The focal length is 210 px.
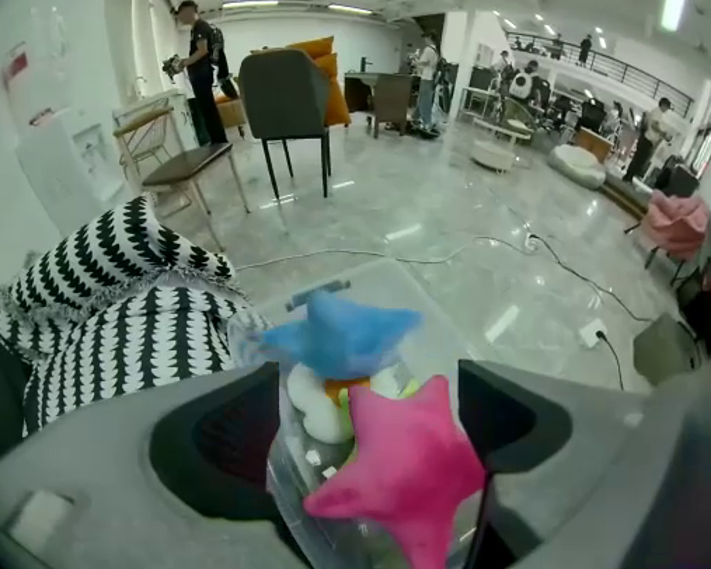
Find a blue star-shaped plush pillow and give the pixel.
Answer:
[338, 334]

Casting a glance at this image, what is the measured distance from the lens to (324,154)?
114.4cm

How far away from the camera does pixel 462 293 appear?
0.86 m

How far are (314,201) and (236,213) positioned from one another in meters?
0.52

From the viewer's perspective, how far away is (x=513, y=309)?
79.3 centimetres

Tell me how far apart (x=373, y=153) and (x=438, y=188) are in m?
0.90

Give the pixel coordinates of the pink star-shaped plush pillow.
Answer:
(404, 471)

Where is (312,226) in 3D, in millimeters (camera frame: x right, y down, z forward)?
(-248, -323, 1158)

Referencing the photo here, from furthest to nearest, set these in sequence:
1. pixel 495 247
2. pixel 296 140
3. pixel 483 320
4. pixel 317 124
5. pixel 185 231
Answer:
pixel 296 140
pixel 185 231
pixel 495 247
pixel 317 124
pixel 483 320

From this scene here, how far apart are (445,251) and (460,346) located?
0.72m

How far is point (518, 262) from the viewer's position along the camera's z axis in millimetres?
964

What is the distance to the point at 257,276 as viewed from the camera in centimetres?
94.0

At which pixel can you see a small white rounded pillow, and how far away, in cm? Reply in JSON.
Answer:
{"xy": [307, 404], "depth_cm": 56.3}

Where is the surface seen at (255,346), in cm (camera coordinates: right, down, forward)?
(-24.7, 15.7, 50.8)

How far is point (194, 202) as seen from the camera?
4.550 ft

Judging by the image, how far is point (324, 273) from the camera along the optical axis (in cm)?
94.4

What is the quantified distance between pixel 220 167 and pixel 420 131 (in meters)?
2.58

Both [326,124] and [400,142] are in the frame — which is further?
[400,142]

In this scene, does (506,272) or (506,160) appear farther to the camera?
(506,160)

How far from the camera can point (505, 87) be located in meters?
2.29
